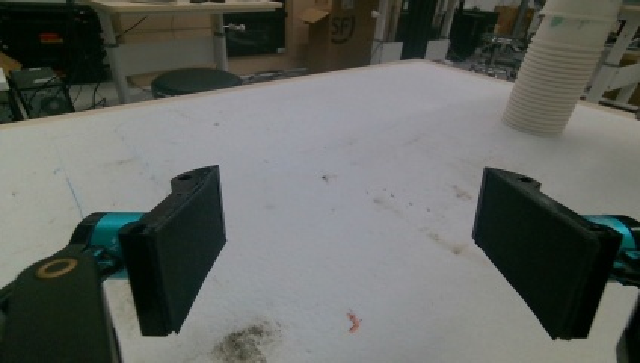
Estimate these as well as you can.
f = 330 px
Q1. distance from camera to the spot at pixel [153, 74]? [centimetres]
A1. 181.8 cm

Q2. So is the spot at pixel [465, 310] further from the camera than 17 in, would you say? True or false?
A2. False

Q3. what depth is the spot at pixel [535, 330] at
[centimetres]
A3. 17.2 cm

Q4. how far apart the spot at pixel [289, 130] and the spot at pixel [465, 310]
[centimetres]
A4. 24.9 cm

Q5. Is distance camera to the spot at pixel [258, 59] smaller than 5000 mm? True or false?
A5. True

